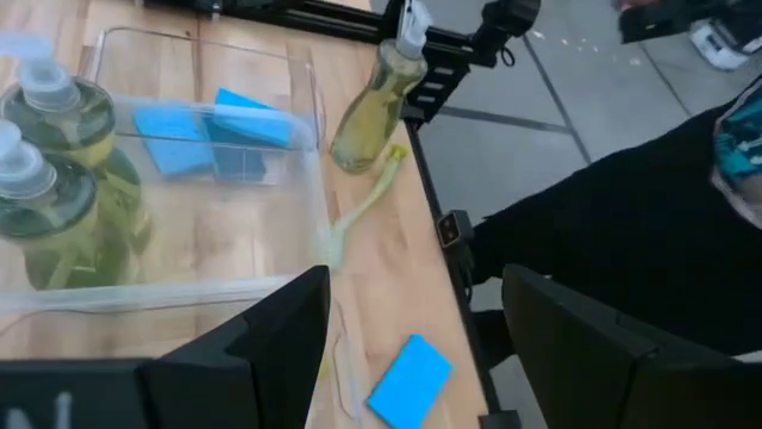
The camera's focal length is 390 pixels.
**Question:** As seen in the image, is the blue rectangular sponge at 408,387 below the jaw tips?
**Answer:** Yes.

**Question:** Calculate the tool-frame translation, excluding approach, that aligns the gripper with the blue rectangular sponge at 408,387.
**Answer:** To line the gripper up with the blue rectangular sponge at 408,387 in its own frame, it should move 2 cm right and 29 cm down.

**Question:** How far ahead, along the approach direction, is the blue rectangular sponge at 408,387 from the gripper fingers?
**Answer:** For the fingertips to be even with the blue rectangular sponge at 408,387, the arm must advance 26 cm.

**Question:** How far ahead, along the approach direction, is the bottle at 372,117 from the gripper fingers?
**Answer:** For the fingertips to be even with the bottle at 372,117, the arm must advance 42 cm.

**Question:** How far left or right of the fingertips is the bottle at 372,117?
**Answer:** Measured left/right from the fingertips, the bottle at 372,117 sits 3 cm left.

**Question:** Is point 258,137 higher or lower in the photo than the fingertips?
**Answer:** Point 258,137 is higher in the photo.

